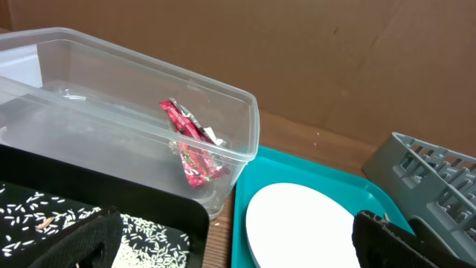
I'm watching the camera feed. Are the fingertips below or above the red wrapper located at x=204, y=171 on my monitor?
below
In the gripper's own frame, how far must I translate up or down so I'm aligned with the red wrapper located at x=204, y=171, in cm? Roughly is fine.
down by 7
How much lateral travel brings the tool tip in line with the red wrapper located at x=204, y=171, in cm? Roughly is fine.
left by 4
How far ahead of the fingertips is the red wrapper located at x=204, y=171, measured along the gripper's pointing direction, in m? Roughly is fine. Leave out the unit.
0.14
